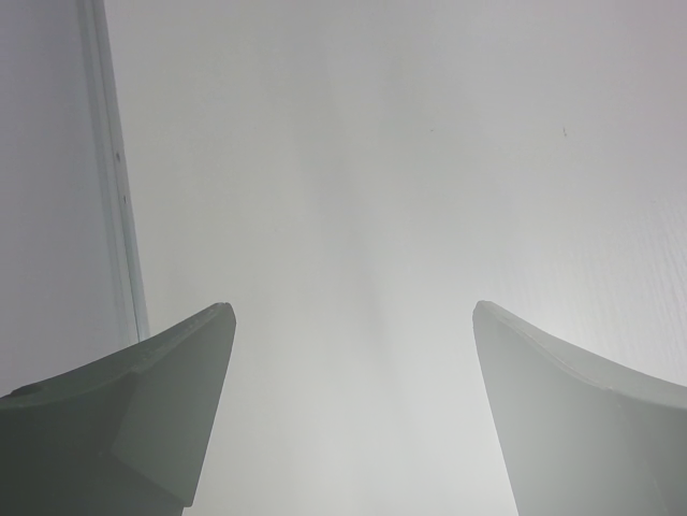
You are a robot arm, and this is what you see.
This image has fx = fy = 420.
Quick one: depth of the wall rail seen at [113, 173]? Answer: approximately 40.2 cm
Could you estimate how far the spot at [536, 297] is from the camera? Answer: approximately 26.6 cm
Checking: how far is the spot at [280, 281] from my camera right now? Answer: approximately 32.1 cm
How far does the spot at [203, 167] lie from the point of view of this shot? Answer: approximately 35.0 cm
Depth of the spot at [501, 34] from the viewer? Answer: approximately 28.2 cm
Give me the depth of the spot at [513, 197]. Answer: approximately 27.4 cm
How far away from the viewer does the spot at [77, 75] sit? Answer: approximately 43.2 cm
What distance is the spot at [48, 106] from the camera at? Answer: approximately 40.1 cm
